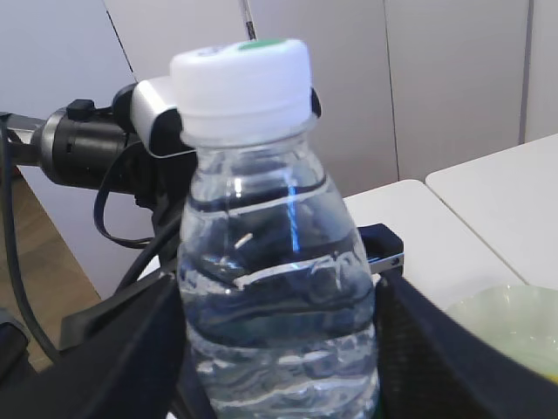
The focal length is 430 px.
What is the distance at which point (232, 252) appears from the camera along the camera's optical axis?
10.1 cm

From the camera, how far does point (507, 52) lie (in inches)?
52.07

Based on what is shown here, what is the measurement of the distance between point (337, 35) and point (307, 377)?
1254mm

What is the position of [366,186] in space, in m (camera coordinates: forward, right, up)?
(1.563, 0.313, 0.024)

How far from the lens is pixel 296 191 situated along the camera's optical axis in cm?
10.0

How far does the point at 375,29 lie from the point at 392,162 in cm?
47.8

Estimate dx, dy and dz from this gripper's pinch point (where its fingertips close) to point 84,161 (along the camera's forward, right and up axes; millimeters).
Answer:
(218, -154, 51)

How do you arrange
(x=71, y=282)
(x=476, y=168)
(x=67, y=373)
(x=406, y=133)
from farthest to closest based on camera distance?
(x=71, y=282)
(x=406, y=133)
(x=476, y=168)
(x=67, y=373)

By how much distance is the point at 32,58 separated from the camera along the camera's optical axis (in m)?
1.109

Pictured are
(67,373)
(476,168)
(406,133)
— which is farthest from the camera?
(406,133)

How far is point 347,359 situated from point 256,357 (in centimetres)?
2.3

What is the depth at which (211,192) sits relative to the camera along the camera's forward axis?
10.2cm

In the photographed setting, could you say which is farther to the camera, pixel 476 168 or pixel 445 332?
pixel 476 168

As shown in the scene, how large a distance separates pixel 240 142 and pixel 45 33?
1.213m

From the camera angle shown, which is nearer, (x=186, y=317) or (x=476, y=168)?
(x=186, y=317)

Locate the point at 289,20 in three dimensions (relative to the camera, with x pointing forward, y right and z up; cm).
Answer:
(119.2, 2.4, 47.8)

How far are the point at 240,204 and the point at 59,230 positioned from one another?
1424 mm

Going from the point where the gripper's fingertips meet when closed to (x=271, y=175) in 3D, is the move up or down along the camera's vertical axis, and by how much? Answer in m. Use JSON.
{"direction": "up", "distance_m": 0.030}

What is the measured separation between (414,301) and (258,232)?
0.127ft

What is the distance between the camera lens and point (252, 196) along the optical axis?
3.92 inches

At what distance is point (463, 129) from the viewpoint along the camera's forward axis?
1473 millimetres

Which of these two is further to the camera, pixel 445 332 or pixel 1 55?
pixel 1 55

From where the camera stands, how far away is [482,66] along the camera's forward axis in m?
1.346

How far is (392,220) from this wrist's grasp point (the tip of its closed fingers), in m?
0.721

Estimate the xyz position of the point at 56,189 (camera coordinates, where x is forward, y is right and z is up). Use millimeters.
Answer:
(1272, -663, 9)

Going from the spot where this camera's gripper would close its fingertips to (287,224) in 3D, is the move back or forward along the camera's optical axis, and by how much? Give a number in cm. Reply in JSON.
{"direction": "back", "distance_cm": 2.2}

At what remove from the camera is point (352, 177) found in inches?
60.08
